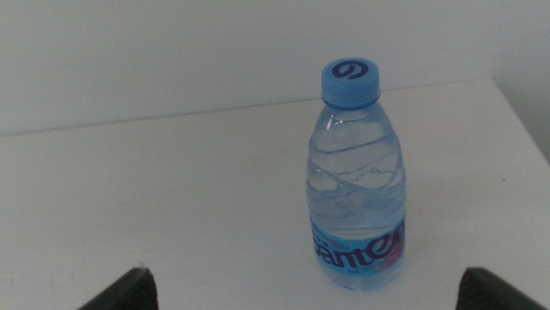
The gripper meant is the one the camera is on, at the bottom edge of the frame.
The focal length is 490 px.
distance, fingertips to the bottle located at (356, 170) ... 0.172 meters
